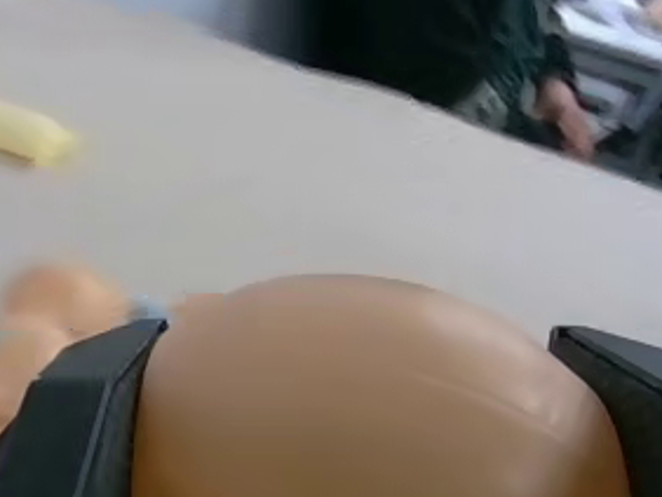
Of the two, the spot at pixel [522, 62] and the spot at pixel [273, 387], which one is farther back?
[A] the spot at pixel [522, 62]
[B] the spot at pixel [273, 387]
[A]
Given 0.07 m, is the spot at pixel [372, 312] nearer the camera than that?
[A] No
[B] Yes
[A]
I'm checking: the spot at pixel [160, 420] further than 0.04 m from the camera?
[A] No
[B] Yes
[B]
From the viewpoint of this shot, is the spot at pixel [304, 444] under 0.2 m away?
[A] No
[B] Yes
[B]
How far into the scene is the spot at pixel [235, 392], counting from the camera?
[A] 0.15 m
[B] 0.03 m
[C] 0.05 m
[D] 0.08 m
[D]
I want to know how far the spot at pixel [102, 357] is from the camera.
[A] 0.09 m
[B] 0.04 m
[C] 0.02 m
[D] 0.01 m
[A]
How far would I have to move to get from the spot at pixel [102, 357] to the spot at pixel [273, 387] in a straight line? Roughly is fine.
0.02 m
